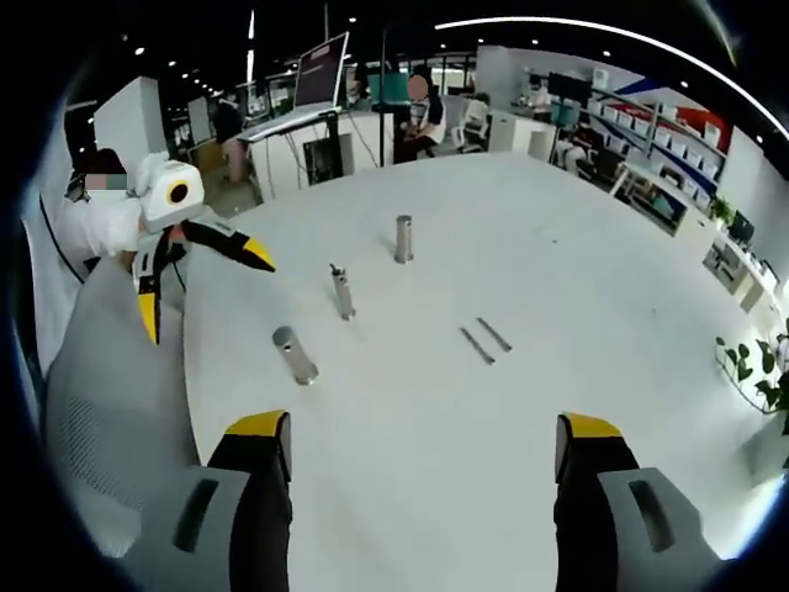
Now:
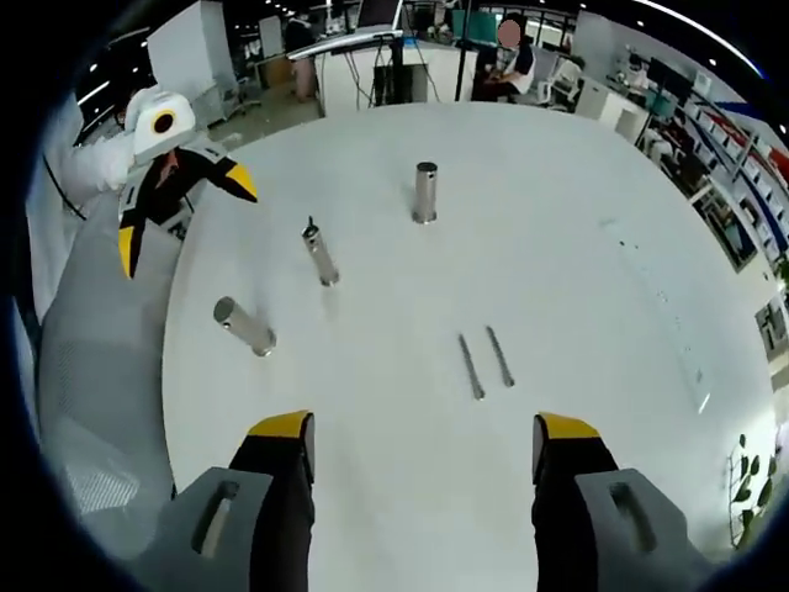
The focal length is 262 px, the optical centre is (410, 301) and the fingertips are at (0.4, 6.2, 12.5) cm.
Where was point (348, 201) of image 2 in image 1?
[340, 258]
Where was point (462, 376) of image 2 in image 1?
[473, 353]
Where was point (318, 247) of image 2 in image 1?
[346, 284]
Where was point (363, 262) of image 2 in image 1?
[369, 299]
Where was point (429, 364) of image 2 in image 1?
[447, 351]
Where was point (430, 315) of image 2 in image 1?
[435, 320]
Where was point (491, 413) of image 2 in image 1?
[503, 372]
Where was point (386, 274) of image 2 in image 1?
[391, 302]
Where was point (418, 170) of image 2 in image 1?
[398, 222]
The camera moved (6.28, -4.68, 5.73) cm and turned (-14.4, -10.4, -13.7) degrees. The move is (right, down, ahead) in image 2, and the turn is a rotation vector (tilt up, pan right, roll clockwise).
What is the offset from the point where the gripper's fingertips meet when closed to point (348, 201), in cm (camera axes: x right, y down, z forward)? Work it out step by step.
Same point in image 1: (340, 258)
Lens distortion: small
Without the rotation = (340, 258) rotated by (14.4, 10.4, 13.7) degrees = (406, 178)
Disparity in x = 406 − 348 = 58 px
Pixels from centre = 406 − 410 = -4 px
Depth = (focal length × move right − pixels from centre × move ahead) ÷ disparity = (262 × 6.28 − (-4) × 5.73) ÷ 58 = (1645.36 − (-22.92)) ÷ 58 = 1668.28 ÷ 58 = 28.8 cm
Right of the camera ≈ -7.4 cm
Down from the camera ≈ -11.8 cm
From the fingertips = (right, down, depth) − fingertips = (-7.4, -11.8, 28.8) − (0.4, 6.2, 12.5) = (-7.8, -18.0, 16.3) cm
Would closing now pinch that exact spot? no
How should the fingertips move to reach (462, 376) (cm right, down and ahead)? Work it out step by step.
Same point in image 1: (473, 353)
Lens distortion: small
Without the rotation = (473, 353) rotated by (14.4, 10.4, 13.7) degrees = (517, 308)
Disparity in y = 308 − 376 = -68 px
Pixels from centre = 308 − 301 = 7 px
Depth = (focal length × move down − pixels from centre × move ahead) ÷ disparity = (262 × (-4.68) − 7 × 5.73) ÷ (-68) = (-1226.16 − 40.11) ÷ (-68) = -1266.27 ÷ (-68) = 18.6 cm
Right of the camera ≈ 3.8 cm
Down from the camera ≈ 5.6 cm
From the fingertips = (right, down, depth) − fingertips = (3.8, 5.6, 18.6) − (0.4, 6.2, 12.5) = (3.4, -0.6, 6.1) cm
Would closing now pinch that exact spot? no
